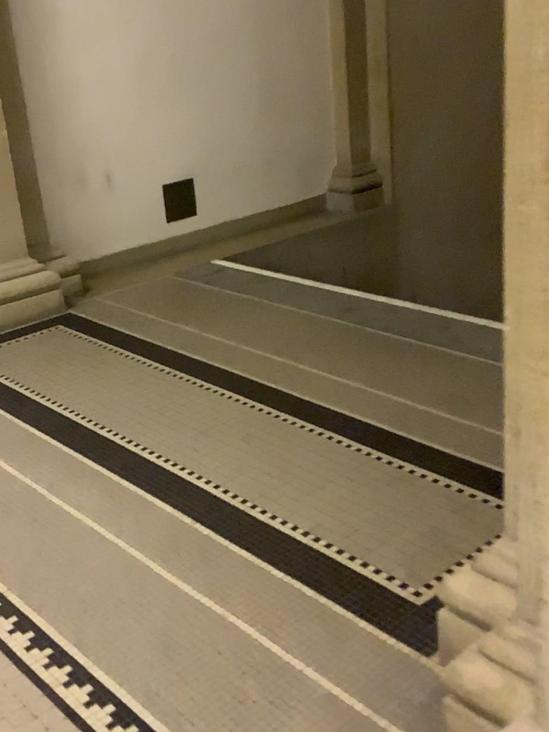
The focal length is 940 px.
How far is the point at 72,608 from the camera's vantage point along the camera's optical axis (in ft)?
7.10

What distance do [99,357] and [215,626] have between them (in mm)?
1774

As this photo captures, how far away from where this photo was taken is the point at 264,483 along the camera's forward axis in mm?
2630

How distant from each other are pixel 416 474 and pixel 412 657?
76 cm

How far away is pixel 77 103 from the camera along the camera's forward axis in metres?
4.46

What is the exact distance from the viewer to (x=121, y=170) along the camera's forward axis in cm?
473

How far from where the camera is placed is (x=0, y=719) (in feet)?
6.05

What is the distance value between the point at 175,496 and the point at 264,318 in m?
1.46

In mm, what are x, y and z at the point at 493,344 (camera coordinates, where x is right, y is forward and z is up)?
(799, 3495, 80)

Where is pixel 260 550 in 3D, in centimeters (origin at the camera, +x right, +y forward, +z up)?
(-4, 233, -45)

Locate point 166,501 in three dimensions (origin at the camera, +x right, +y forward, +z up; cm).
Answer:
(-30, 259, -37)

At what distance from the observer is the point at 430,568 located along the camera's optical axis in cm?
222

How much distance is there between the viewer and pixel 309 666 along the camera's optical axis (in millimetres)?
1919

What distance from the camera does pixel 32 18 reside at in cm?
421

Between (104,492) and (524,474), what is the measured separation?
4.64ft

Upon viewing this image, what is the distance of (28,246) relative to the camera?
4.37 meters
